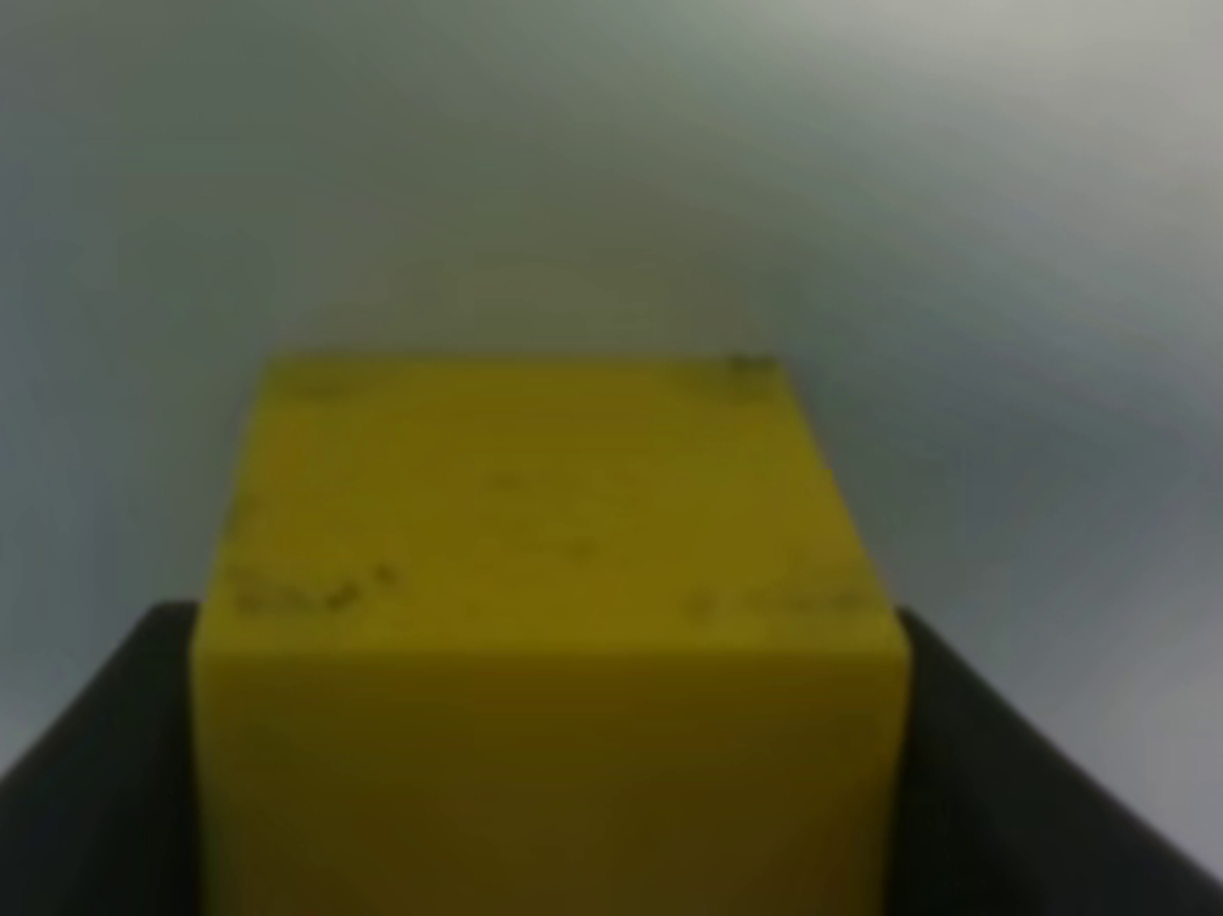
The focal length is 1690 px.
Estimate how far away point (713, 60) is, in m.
0.12
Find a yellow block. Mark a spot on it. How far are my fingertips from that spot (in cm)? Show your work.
Where the fingertips would meet: pixel (536, 669), depth ~ 12.4 cm
Yellow block: pixel (551, 649), depth ~ 9.4 cm
Ahead = object depth - fingertip depth = 9.4 - 12.4 = -3.0 cm
Right of the fingertips ~ 0.0 cm
Down from the fingertips ~ -0.8 cm
Total distance = sqrt(ahead**2 + right**2 + down**2) = sqrt((-3.0)**2 + 0.0**2 + (-0.8)**2) = 3.1 cm
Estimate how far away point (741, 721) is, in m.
0.10
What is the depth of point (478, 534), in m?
0.10
